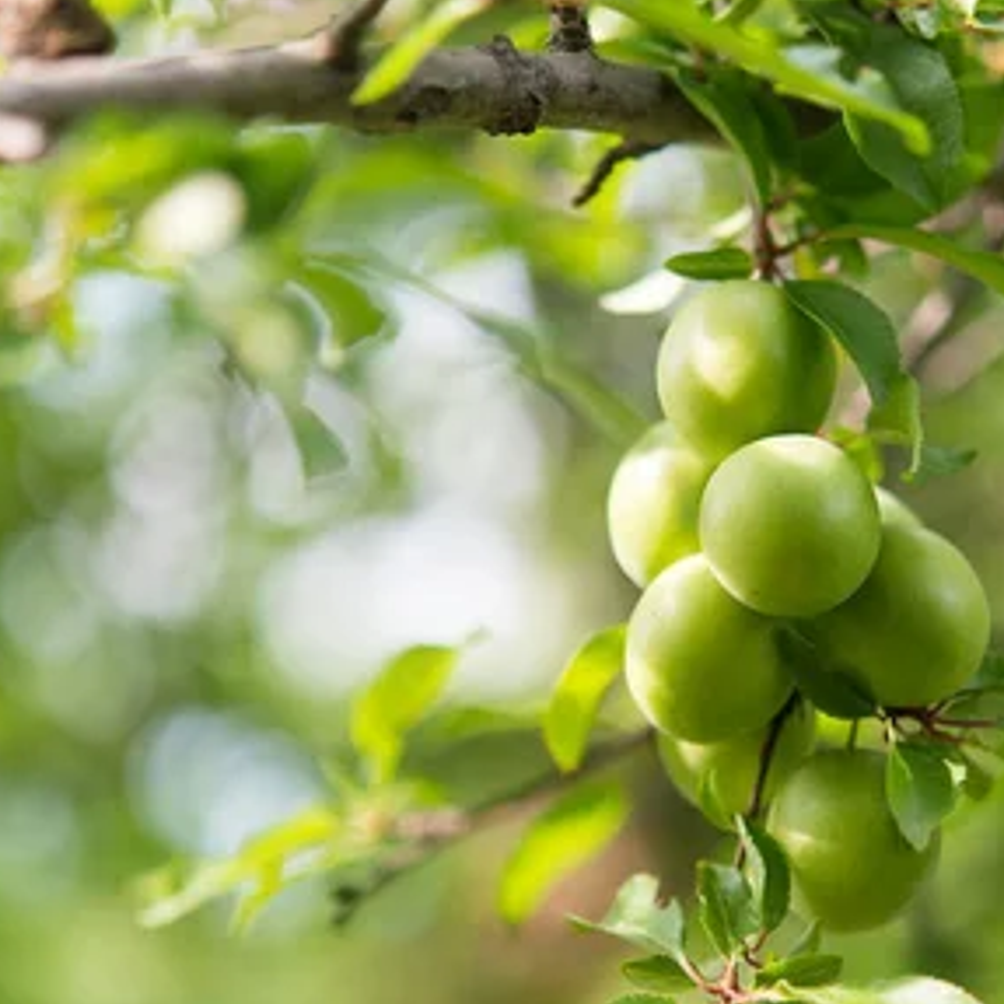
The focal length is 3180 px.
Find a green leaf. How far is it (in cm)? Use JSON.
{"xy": [743, 43], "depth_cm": 50.9}
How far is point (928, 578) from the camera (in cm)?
56.9
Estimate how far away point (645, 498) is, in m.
0.597
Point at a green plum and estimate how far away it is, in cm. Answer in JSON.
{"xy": [907, 620], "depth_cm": 56.5}
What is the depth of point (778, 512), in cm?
54.3
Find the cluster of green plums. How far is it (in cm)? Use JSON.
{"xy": [785, 603], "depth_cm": 55.1}
